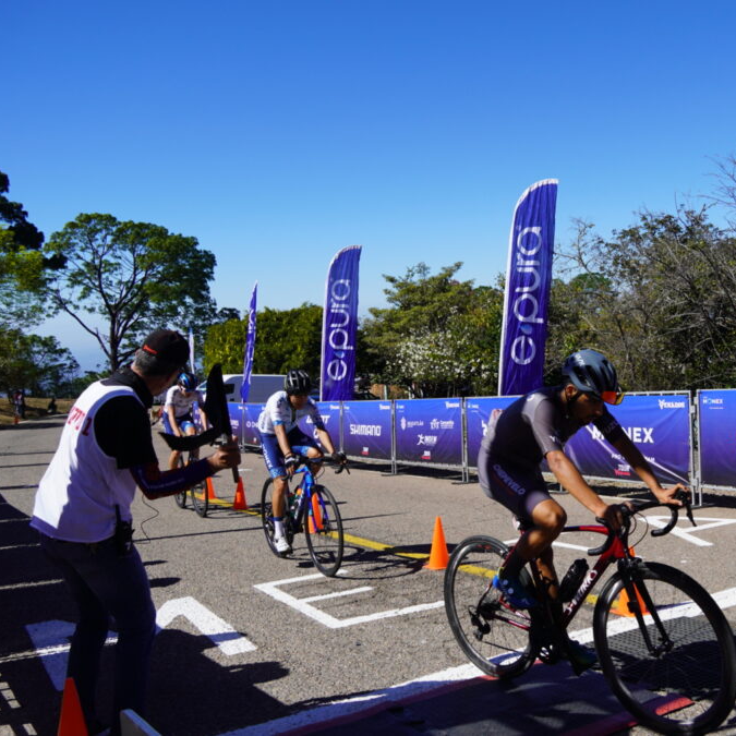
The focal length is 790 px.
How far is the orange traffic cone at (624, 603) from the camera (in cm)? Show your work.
Edge pixels: (609, 611), (648, 611)
Actual size ≈ 19.3 cm
Apparent size = 648 − 609 = 39 px
Depth = focal length × actual size / apparent size = 790 × 19.3 / 39 = 390.9 cm
